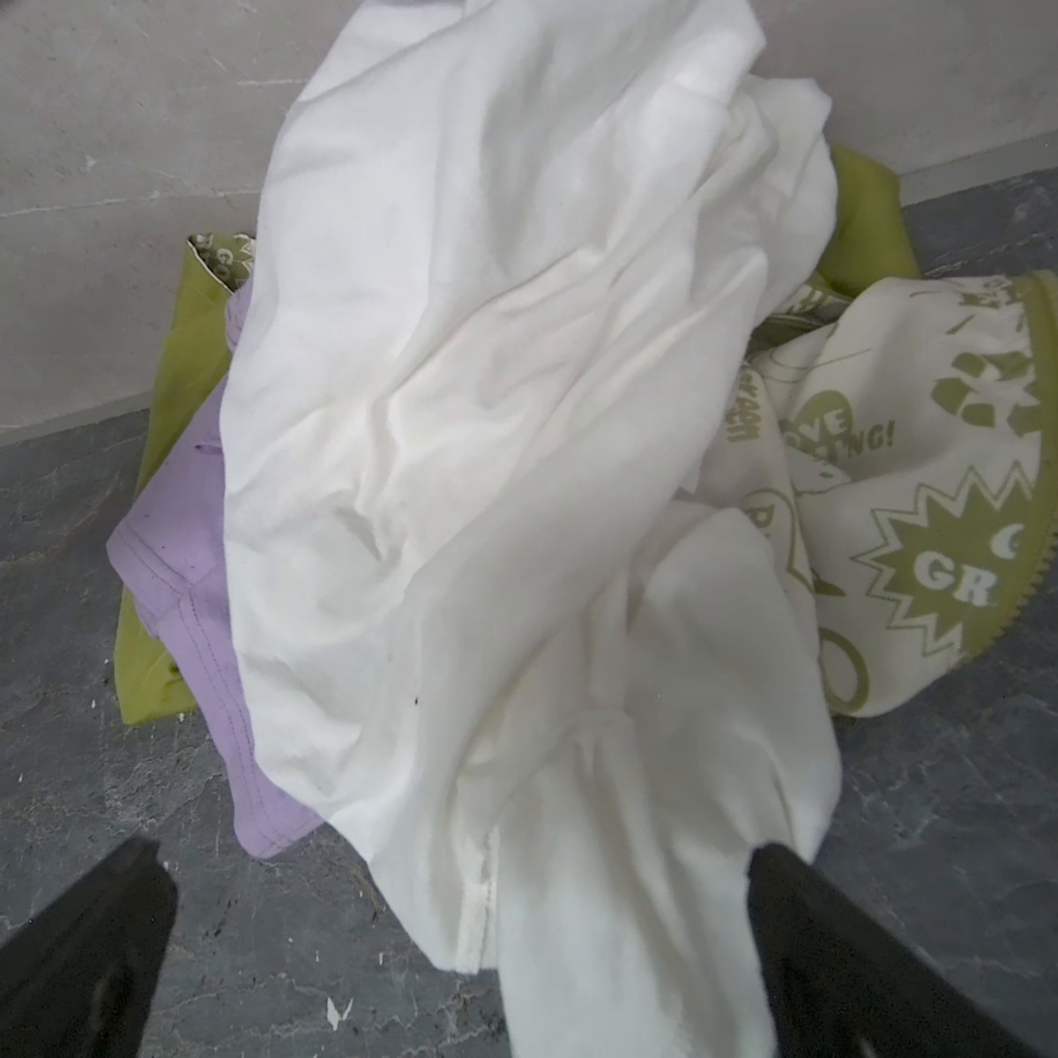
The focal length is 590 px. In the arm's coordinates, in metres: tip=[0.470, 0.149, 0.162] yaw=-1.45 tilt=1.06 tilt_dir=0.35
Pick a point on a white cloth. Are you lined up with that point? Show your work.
White cloth: at (525, 644)
Going straight down, the gripper lands at: (553, 883)
Gap right in the image: about 0.001 m
Gap up in the image: about 0.053 m
Image right, in the arm's axes = (cos(yaw), sin(yaw)) = (cos(-1.45), sin(-1.45)) = (0.121, -0.993)
Image up, in the arm's axes = (-sin(yaw), cos(yaw)) = (0.993, 0.121)
Move = gap right * image right + gap up * image up = 0.001 * (0.121, -0.993) + 0.053 * (0.993, 0.121) = (0.053, 0.005) m
New position = tip + move = (0.470, 0.149) + (0.053, 0.005) = (0.523, 0.154) m
Distance to move = sqrt(0.053^2 + 0.005^2) = 0.053 m
Lined up (within 0.02 m)? 0.053 >= 0.02, so no
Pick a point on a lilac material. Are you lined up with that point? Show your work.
Lilac material: at (167, 541)
Going straight down, the gripper lands at: (553, 883)
Gap right in the image: about -0.179 m
Gap up in the image: about 0.139 m
Image right, in the arm's axes = (cos(yaw), sin(yaw)) = (cos(-1.45), sin(-1.45)) = (0.121, -0.993)
Image up, in the arm's axes = (-sin(yaw), cos(yaw)) = (0.993, 0.121)
Move = gap right * image right + gap up * image up = -0.179 * (0.121, -0.993) + 0.139 * (0.993, 0.121) = (0.116, 0.195) m
New position = tip + move = (0.470, 0.149) + (0.116, 0.195) = (0.586, 0.344) m
Distance to move = sqrt(0.116^2 + 0.195^2) = 0.227 m
Lined up (within 0.02 m)? 0.227 >= 0.02, so no
